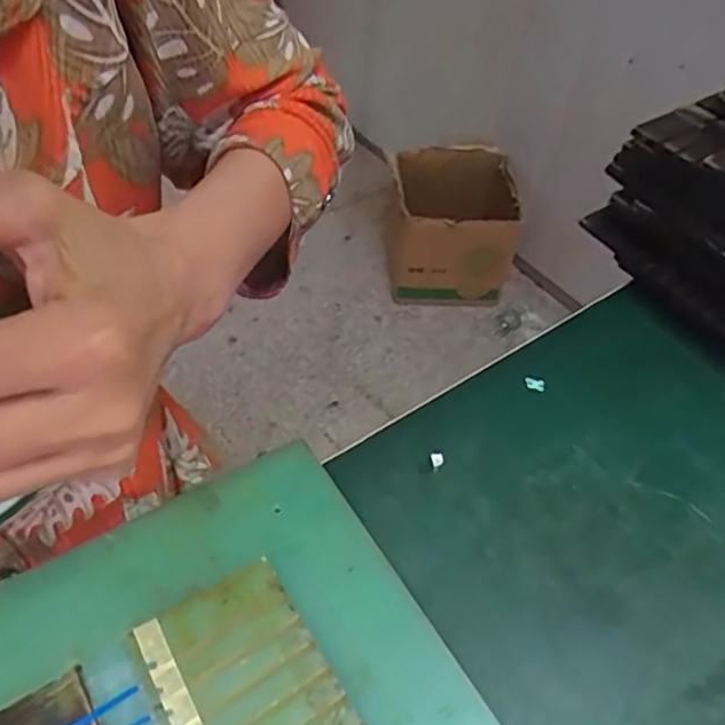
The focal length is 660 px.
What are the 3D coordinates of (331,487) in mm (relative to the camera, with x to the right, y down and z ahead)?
(-15, 61, 320)

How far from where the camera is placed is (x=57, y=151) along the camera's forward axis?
9.01 inches

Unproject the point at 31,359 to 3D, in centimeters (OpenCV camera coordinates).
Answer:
(-8.6, -0.1, 17.2)

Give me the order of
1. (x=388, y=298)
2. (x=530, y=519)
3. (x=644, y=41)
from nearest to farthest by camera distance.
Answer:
(x=530, y=519), (x=644, y=41), (x=388, y=298)

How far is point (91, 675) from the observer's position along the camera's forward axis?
260 mm

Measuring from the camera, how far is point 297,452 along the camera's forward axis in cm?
33.0

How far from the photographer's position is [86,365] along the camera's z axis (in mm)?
177

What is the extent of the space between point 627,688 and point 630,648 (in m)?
0.02

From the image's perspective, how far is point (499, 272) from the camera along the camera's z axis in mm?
1380

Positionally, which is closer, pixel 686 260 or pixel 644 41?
pixel 686 260

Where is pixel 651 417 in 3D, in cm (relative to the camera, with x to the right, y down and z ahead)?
(16.5, 3.1, 37.3)

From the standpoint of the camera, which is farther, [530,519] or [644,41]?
[644,41]

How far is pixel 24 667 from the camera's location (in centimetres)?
26.1

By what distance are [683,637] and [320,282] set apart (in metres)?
1.19

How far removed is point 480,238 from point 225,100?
1003 mm

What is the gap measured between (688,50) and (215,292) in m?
0.92

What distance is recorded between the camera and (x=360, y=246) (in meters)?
1.44

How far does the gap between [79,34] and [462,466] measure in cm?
25.0

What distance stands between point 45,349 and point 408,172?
52.31 inches

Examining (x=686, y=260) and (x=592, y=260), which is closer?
(x=686, y=260)

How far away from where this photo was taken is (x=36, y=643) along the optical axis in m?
0.27

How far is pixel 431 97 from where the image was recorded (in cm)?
144.1

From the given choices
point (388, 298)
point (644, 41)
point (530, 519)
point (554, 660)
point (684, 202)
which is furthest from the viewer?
point (388, 298)
